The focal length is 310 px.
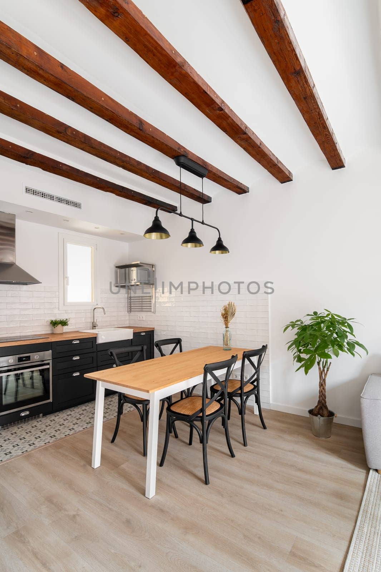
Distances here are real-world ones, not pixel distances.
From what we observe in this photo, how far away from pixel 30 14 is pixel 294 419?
416cm

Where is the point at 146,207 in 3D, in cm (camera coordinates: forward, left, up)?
(513, 72, 128)

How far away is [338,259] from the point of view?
3498mm

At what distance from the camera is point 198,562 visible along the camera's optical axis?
1665mm

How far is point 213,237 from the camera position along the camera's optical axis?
4578mm

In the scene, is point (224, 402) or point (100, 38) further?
point (224, 402)

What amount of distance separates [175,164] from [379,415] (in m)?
3.08

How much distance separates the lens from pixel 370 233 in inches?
131

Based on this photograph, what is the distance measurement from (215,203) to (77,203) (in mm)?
1894

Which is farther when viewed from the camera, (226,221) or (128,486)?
(226,221)

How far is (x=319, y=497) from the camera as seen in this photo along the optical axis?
2.21 metres

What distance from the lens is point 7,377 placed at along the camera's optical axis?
338 cm

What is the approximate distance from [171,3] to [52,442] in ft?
11.7

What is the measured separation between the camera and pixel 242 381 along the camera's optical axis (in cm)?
308

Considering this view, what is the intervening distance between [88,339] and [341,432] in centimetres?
320

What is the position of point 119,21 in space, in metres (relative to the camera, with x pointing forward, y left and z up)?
(1.59, 0.36, 1.34)

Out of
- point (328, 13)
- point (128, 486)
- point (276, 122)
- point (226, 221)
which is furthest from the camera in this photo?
point (226, 221)

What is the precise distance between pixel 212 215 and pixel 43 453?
3493 millimetres

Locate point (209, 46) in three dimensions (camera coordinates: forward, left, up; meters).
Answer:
(2.01, -0.13, 1.54)

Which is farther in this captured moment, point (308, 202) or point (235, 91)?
point (308, 202)

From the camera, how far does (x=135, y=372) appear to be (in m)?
2.66

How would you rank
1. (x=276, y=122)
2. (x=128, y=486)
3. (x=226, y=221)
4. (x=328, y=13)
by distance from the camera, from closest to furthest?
(x=328, y=13) < (x=128, y=486) < (x=276, y=122) < (x=226, y=221)

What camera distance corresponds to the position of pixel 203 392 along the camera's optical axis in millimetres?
2361
